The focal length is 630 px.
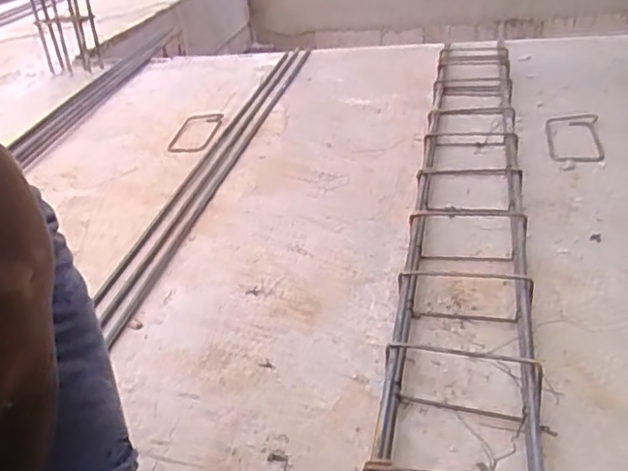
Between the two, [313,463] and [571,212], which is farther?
[571,212]

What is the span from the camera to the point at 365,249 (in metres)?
0.912

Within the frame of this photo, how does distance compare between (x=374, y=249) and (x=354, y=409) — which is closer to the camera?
(x=354, y=409)

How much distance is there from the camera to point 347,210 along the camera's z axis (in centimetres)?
100.2

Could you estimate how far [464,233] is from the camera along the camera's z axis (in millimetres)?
918

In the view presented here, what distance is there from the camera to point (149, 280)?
0.912 m

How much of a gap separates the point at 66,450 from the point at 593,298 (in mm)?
654

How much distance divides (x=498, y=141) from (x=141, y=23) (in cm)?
168.0

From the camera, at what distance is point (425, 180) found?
91.7cm

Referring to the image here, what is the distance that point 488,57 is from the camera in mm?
1338

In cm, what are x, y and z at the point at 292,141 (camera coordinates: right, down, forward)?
(-4.4, -18.9, 126.6)

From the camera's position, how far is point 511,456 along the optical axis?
592 mm

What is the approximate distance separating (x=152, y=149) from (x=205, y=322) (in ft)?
1.974

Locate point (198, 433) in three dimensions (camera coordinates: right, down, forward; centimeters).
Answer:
(-11.9, 20.4, 64.6)

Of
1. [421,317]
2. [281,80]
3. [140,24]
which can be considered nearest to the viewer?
[421,317]

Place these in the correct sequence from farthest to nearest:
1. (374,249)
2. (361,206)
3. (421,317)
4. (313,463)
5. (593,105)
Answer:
1. (593,105)
2. (361,206)
3. (374,249)
4. (421,317)
5. (313,463)

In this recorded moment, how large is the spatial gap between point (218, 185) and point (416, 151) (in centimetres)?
37.8

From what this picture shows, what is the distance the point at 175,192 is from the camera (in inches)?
44.21

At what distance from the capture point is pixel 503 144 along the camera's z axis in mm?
1108

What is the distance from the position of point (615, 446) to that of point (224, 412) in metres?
0.379

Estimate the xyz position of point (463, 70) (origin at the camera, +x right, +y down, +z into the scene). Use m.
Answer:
(0.313, -0.346, 1.342)

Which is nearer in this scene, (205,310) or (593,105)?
(205,310)

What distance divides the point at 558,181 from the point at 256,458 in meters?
0.665
